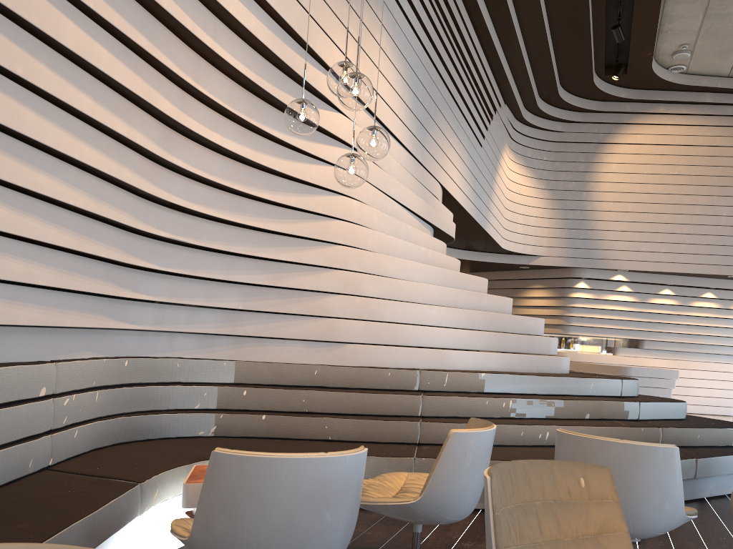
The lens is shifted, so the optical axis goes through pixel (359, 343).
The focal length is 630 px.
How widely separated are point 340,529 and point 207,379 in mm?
2466

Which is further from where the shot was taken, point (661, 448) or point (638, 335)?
point (638, 335)

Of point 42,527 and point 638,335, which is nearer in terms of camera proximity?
point 42,527

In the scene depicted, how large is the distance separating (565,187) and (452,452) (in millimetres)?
10312

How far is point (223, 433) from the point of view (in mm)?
4323

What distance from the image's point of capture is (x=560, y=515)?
2.11m

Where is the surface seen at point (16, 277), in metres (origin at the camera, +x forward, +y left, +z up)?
(2.58, 1.40, 0.27)

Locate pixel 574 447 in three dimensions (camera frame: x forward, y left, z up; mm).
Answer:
(2960, -1010, -491)

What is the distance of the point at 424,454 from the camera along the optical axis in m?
4.25

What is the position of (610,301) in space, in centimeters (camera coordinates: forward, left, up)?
(1239, -493, 81)

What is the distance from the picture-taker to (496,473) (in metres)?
1.97

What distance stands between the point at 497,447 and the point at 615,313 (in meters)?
8.84

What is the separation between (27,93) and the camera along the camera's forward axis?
7.73 ft

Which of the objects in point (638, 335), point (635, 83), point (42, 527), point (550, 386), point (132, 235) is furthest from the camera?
point (638, 335)

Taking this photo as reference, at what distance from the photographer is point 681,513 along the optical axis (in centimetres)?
288

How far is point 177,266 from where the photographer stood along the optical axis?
384 centimetres

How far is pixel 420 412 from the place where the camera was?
4.77 metres

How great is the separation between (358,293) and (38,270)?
2.48 meters

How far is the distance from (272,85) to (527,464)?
2.72 m

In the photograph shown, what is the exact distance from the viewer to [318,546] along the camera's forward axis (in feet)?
6.75

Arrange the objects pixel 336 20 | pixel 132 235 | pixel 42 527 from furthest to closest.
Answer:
pixel 336 20, pixel 132 235, pixel 42 527

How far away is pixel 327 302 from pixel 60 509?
2.52 m

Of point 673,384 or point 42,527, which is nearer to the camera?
point 42,527
